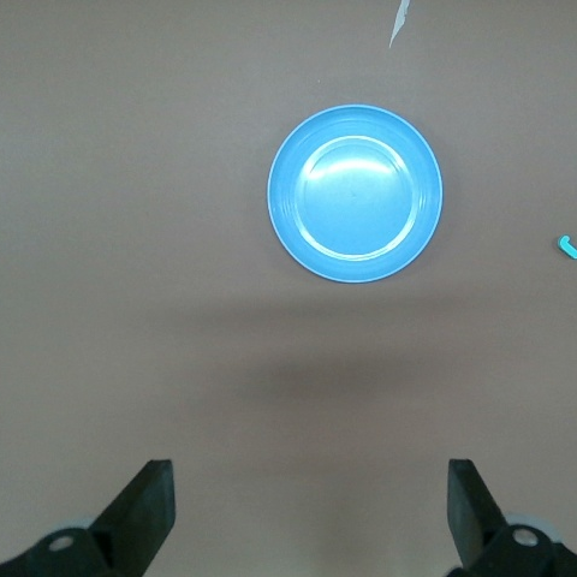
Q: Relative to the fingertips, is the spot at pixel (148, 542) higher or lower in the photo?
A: lower
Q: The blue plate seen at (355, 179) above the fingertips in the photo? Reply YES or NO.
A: YES
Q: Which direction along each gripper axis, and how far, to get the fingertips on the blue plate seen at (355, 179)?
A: right 2.5 centimeters, up 16.0 centimeters, forward 39.0 centimeters
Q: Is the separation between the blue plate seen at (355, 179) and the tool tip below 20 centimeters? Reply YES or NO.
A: NO
